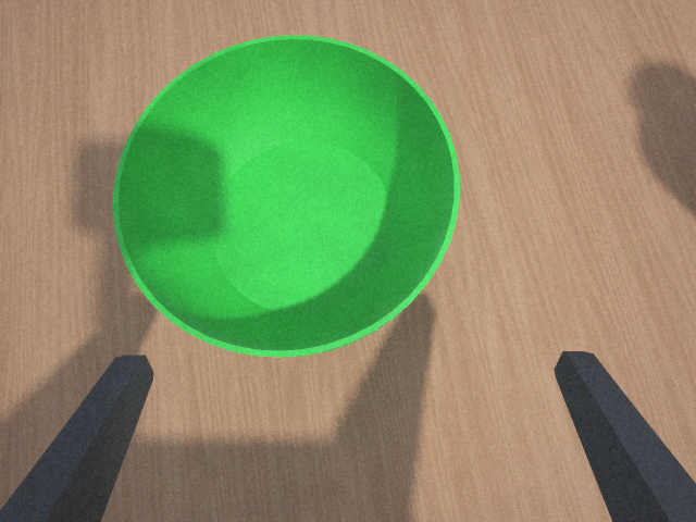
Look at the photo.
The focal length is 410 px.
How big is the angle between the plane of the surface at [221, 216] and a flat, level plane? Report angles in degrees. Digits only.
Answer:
0
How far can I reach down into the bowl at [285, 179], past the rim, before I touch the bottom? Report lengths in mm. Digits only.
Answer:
42
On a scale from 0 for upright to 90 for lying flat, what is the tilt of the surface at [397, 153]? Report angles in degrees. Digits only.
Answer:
33
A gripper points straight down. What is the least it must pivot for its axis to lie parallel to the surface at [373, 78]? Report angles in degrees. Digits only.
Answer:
4
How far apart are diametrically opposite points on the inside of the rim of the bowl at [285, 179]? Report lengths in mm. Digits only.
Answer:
107
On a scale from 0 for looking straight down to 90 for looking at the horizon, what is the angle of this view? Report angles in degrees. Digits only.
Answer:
15
